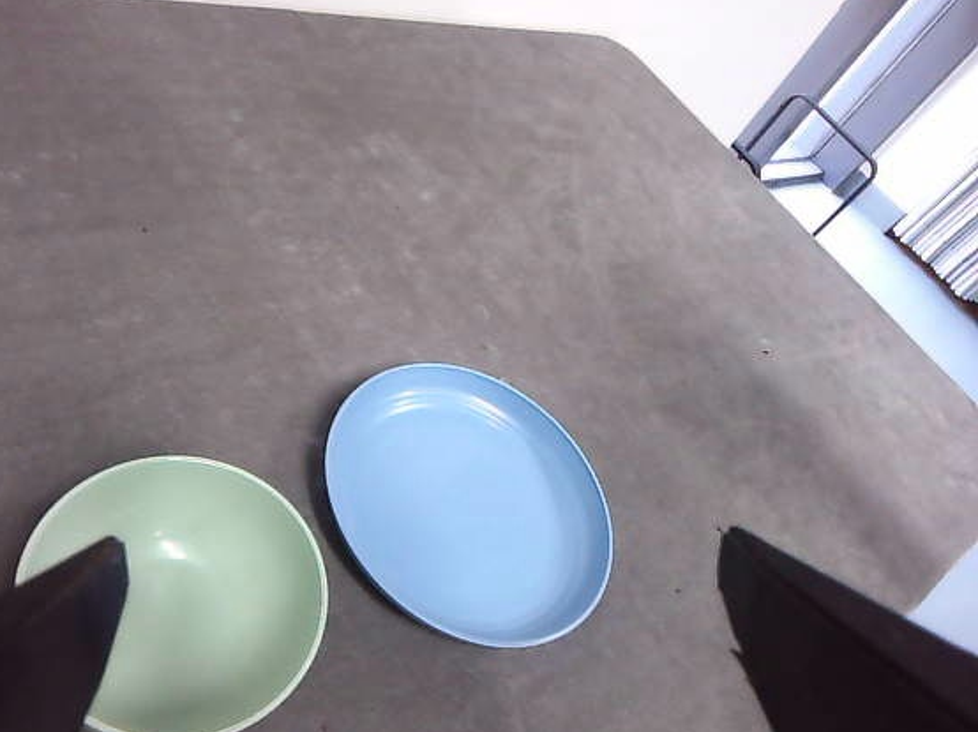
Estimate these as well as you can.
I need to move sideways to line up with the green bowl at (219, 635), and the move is 0.11 m left.
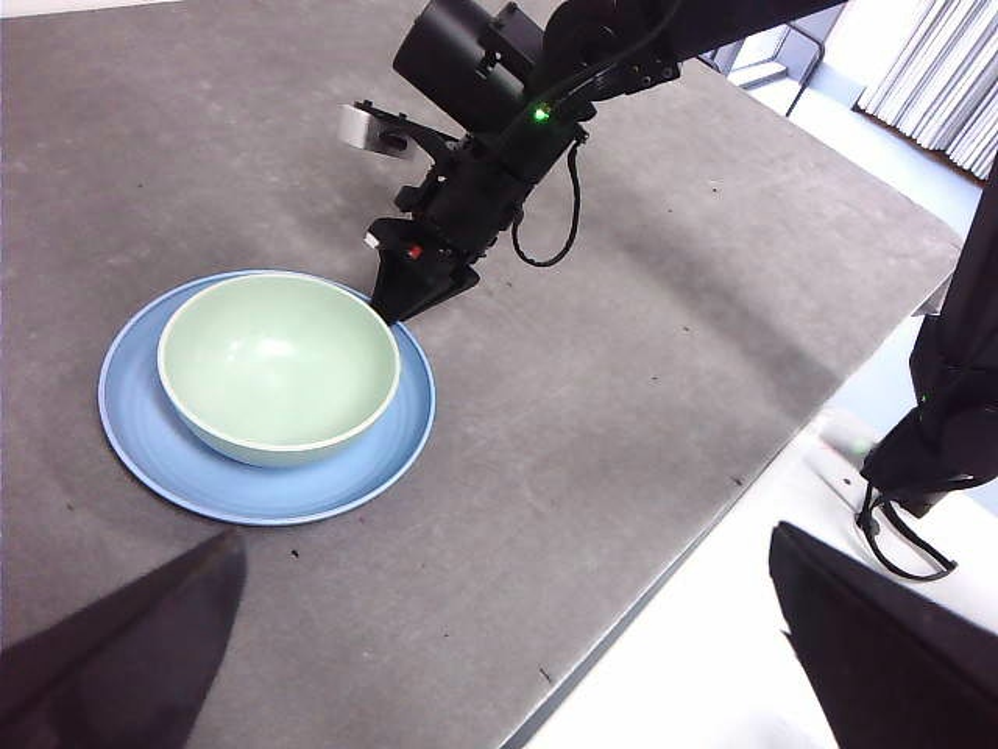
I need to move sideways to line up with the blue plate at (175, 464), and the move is 0.20 m left.
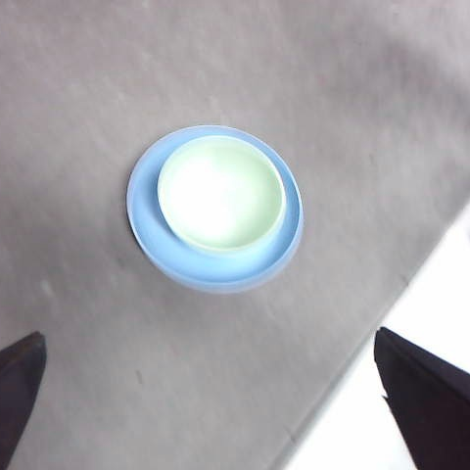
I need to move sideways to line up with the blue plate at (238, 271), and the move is 0.03 m right.
